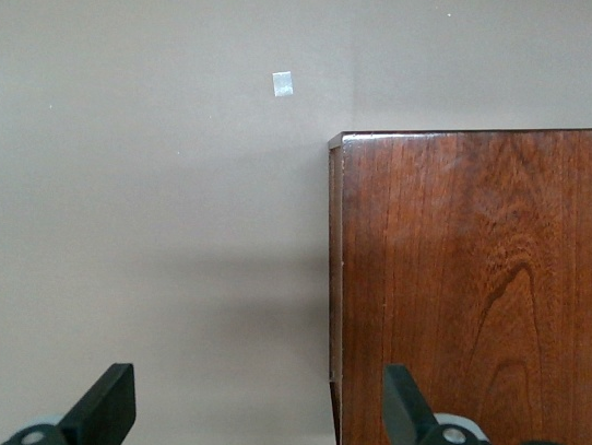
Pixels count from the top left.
the surface at (152, 421) depth ... 62.2 cm
depth of the surface at (354, 426) ... 39.3 cm
the surface at (489, 220) depth (from camera) ... 36.4 cm
the surface at (505, 72) camera distance ... 54.6 cm
the surface at (289, 301) camera range ... 59.3 cm
the surface at (82, 293) distance to camera ... 59.4 cm
